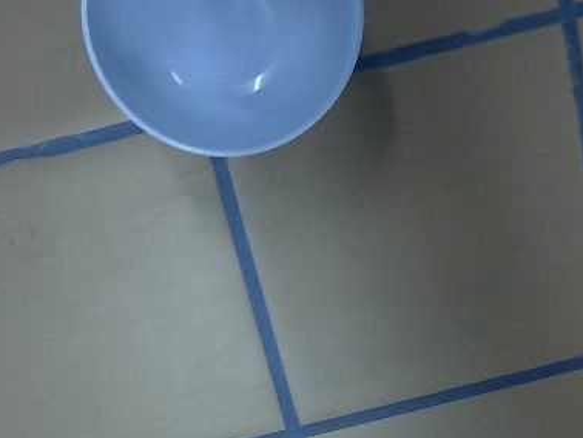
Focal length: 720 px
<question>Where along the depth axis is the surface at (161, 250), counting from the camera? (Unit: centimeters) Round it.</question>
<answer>47 cm</answer>
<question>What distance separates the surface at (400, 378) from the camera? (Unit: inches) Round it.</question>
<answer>20 in</answer>
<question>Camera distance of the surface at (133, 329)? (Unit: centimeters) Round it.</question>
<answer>48 cm</answer>
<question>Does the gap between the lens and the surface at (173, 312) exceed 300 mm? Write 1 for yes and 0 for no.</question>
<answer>1</answer>
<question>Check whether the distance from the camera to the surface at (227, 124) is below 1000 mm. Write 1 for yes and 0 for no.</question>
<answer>1</answer>
